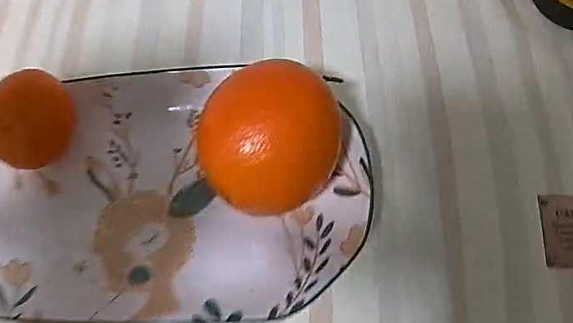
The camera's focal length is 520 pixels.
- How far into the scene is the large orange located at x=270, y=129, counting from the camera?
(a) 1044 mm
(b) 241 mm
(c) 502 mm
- (b) 241 mm
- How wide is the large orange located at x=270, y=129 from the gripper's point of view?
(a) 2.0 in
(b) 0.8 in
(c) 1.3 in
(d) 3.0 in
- (d) 3.0 in
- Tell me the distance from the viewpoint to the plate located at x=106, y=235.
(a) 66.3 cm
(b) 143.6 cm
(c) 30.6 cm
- (c) 30.6 cm
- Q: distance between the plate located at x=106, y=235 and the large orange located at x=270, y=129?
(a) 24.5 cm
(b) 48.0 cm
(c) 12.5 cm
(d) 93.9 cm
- (c) 12.5 cm
